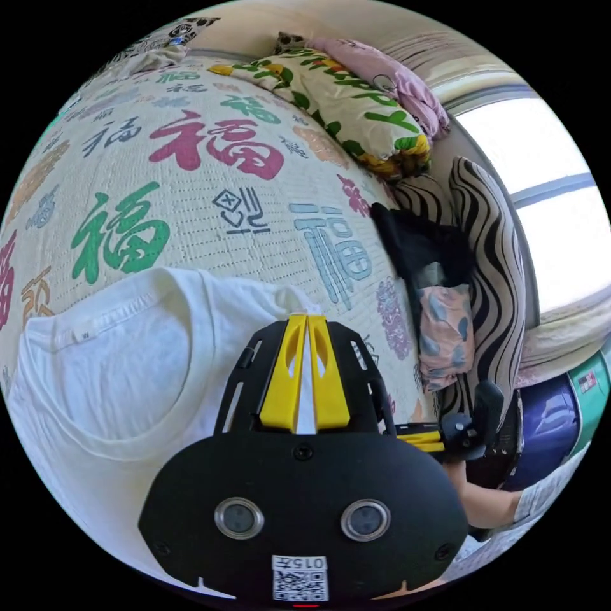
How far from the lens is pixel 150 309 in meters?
0.10

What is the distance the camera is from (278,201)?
18.6 cm

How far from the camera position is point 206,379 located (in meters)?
0.11

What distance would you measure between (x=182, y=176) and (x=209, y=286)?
12.9cm

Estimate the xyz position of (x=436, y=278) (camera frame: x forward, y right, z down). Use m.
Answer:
(0.348, 0.298, -0.077)

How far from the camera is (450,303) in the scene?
33.3 cm

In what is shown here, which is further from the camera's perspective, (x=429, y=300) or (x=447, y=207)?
(x=447, y=207)

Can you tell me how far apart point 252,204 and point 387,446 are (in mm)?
213

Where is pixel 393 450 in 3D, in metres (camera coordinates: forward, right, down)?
(0.043, 0.028, 0.045)

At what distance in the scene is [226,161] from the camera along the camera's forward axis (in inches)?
5.98

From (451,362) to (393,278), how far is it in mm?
237

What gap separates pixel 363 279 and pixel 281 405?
0.743 ft

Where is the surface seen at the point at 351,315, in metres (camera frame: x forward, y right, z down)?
(0.219, 0.054, 0.004)

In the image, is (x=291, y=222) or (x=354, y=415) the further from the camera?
(x=291, y=222)

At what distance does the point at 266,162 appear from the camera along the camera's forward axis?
0.19 metres

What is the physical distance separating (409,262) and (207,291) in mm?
361

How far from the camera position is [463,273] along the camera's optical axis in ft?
1.17

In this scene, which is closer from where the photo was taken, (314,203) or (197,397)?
(197,397)

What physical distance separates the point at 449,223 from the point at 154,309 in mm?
747

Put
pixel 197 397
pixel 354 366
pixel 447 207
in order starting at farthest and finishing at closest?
pixel 447 207 → pixel 197 397 → pixel 354 366

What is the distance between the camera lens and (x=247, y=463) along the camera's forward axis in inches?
1.61

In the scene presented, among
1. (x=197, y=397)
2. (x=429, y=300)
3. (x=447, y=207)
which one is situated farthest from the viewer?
(x=447, y=207)

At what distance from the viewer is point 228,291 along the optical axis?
12.5 cm
